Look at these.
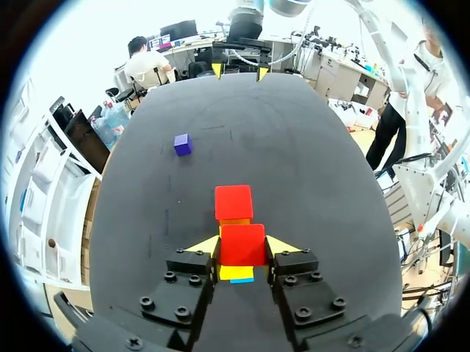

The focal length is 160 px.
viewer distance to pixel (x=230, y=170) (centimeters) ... 28.9
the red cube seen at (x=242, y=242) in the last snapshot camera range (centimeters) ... 10.0
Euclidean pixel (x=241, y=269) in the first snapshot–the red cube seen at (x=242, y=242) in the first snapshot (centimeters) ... 4.9
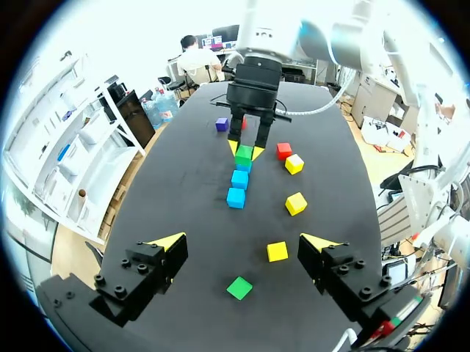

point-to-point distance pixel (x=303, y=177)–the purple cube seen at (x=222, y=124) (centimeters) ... 28.0
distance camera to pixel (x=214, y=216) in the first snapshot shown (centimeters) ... 24.4
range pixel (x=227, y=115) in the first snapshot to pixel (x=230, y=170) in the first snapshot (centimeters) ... 17.8
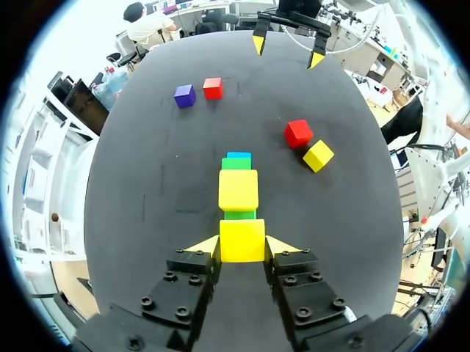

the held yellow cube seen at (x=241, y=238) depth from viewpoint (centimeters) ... 9.9
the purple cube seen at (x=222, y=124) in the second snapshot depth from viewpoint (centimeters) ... 44.3
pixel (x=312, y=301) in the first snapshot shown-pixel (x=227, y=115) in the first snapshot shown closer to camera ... pixel (x=312, y=301) in the first snapshot shown
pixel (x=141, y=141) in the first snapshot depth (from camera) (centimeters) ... 33.9
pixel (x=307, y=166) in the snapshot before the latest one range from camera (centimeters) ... 36.2
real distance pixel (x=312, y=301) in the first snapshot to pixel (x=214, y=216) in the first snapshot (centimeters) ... 21.4
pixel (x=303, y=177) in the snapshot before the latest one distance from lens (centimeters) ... 34.5
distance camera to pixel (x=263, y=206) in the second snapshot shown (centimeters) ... 31.7
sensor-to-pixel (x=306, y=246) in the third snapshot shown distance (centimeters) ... 18.9
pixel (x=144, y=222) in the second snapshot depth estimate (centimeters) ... 31.5
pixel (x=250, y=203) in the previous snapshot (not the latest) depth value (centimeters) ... 32.4
